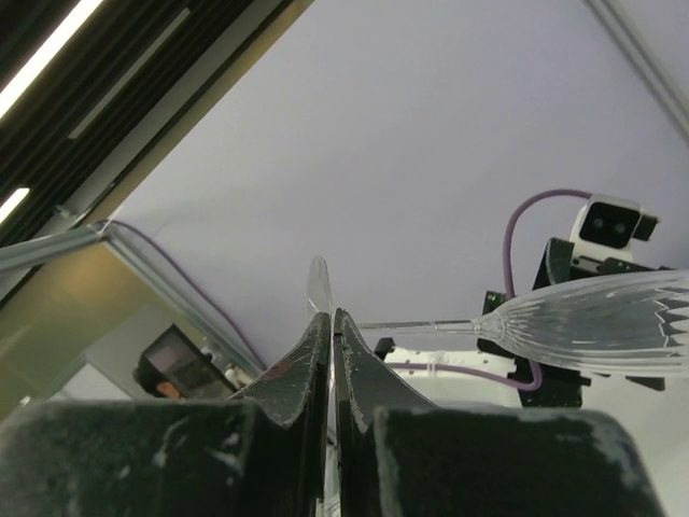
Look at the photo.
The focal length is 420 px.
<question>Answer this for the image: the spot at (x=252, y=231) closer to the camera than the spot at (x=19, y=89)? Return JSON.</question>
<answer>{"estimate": true}</answer>
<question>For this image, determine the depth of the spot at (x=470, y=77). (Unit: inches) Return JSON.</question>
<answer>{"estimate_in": 32.3}</answer>
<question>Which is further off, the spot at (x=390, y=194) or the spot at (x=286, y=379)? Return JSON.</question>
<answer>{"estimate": "spot at (x=390, y=194)"}</answer>
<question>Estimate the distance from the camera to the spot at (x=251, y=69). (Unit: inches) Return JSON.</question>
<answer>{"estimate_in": 32.1}</answer>
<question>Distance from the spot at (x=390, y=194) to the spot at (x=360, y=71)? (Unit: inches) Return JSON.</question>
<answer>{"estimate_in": 9.7}</answer>
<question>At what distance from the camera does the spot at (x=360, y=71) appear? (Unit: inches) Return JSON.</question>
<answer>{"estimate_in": 32.2}</answer>
